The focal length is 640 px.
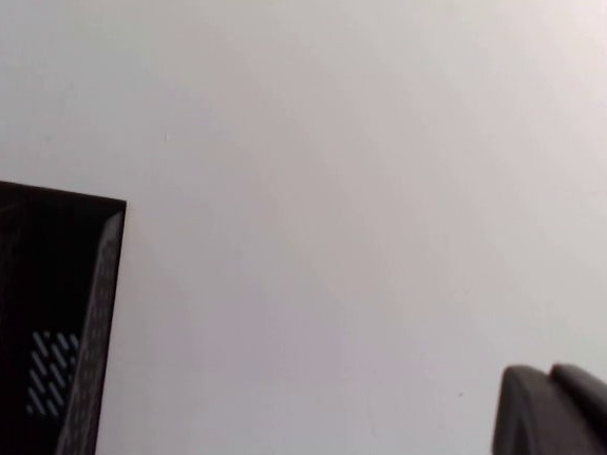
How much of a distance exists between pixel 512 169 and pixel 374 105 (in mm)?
136

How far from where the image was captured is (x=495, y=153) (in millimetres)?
578

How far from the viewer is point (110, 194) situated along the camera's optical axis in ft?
1.817

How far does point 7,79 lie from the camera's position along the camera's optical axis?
1.808 feet

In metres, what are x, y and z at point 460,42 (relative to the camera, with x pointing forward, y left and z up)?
(0.577, -0.140, 0.165)

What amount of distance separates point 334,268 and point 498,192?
162 millimetres

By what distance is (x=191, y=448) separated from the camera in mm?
556

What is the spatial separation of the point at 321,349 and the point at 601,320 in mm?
252

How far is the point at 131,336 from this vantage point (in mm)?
557

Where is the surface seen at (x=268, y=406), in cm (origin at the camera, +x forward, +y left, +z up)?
(56.4, 3.1, -15.9)

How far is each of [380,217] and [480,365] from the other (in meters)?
0.160

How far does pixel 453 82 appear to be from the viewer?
0.576 meters

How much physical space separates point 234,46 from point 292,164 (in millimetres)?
115

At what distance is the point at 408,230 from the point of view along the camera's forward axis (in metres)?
0.573

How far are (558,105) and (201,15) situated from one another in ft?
1.074

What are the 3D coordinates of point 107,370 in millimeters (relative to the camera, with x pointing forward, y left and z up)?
(556, 172, -125)

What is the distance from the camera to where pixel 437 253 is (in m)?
0.575

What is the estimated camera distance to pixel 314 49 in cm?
56.9
